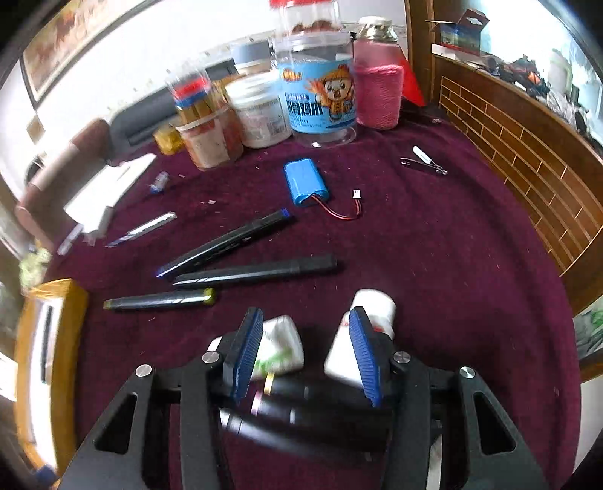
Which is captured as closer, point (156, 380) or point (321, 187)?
point (156, 380)

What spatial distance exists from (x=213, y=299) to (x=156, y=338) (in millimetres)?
69

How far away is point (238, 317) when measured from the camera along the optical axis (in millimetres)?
171

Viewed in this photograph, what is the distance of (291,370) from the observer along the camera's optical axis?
13.3 centimetres

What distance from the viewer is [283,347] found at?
128 mm

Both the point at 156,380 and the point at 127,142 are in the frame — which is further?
the point at 127,142

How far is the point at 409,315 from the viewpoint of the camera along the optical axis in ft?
0.497

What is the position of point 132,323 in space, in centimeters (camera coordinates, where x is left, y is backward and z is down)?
(17.2, -17.9, 6.8)

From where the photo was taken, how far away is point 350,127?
0.857 feet

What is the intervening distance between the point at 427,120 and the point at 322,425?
41.1cm

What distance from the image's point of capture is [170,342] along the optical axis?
0.540ft

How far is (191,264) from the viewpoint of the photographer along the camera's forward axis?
204mm

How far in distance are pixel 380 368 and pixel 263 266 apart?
133 mm

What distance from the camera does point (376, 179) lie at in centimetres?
23.3

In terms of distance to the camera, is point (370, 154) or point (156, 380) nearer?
point (156, 380)

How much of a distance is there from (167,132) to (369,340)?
48.8 cm

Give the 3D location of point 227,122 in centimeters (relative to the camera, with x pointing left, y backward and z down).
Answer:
(9.9, -25.7, -17.5)
